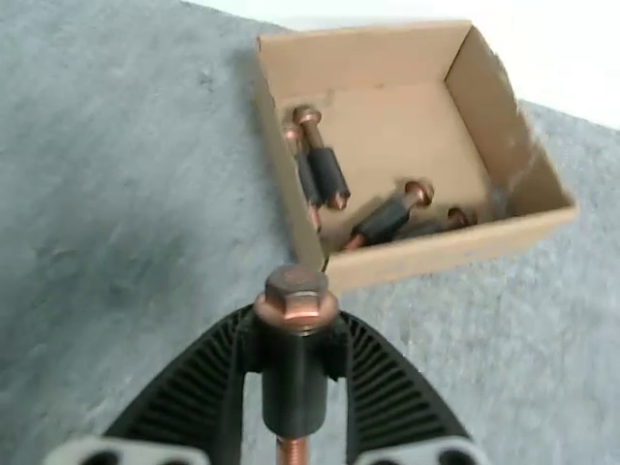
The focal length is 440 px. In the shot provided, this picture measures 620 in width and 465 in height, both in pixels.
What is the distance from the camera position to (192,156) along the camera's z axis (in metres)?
0.282

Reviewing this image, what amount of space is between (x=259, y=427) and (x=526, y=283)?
189 mm

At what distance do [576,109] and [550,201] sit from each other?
0.462 feet

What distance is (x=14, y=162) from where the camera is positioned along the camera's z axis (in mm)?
257

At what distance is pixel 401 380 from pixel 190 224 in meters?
0.194

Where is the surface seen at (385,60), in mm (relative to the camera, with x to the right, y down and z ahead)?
(45, -124, 315)

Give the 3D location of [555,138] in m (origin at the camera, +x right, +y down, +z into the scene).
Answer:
(0.186, -0.076, 0.350)

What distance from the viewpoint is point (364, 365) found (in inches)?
3.97

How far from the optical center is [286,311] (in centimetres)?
10.3

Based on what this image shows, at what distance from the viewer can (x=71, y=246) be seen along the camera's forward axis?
241mm

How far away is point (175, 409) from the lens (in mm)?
83

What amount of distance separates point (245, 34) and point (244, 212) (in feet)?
0.517

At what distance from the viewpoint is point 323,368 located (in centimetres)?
11.2

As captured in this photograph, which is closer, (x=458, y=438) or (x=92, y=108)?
(x=458, y=438)

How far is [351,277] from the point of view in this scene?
0.237 meters

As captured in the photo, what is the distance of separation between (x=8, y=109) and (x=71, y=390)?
0.596ft

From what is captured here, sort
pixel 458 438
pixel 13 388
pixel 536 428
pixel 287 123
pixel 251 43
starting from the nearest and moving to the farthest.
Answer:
pixel 458 438 < pixel 13 388 < pixel 536 428 < pixel 287 123 < pixel 251 43

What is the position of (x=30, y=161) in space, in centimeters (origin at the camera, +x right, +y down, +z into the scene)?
(-17.3, -4.3, 26.0)

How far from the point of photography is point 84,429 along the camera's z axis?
0.204 meters

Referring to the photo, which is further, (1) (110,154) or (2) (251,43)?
(2) (251,43)

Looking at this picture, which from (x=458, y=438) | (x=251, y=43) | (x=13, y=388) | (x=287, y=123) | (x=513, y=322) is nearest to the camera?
(x=458, y=438)

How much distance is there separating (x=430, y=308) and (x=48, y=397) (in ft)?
0.677

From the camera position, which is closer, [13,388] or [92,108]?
[13,388]
